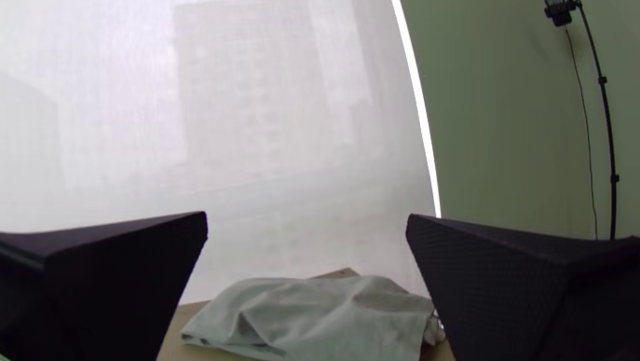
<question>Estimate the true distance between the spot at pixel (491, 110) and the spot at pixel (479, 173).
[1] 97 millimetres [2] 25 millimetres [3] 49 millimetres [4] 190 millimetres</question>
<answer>[4] 190 millimetres</answer>
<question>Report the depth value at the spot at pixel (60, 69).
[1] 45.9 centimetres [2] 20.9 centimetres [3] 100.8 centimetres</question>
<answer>[1] 45.9 centimetres</answer>
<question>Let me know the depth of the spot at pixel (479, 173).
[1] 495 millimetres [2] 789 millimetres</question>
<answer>[2] 789 millimetres</answer>
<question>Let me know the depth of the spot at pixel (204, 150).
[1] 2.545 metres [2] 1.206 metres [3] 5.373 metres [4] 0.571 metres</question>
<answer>[4] 0.571 metres</answer>
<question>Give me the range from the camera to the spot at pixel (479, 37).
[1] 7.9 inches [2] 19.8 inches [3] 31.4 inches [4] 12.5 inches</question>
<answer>[3] 31.4 inches</answer>
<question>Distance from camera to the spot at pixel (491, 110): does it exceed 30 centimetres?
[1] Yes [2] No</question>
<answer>[1] Yes</answer>
